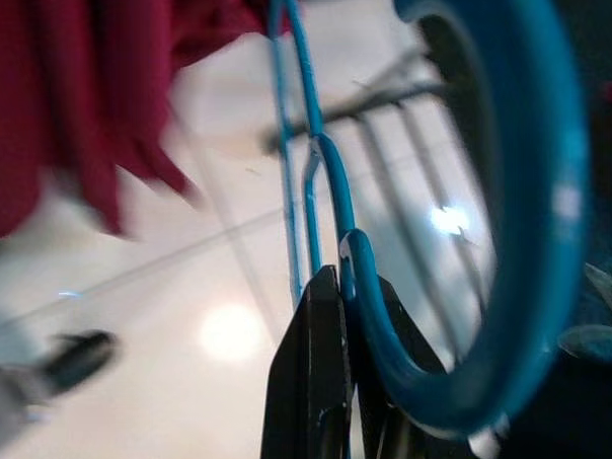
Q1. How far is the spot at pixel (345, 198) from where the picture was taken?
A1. 4.7 inches.

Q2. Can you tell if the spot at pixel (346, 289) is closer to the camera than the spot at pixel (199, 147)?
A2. Yep.

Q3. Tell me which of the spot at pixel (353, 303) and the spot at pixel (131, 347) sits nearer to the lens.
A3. The spot at pixel (353, 303).

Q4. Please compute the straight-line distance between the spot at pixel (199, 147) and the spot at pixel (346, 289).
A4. 31.3 inches.

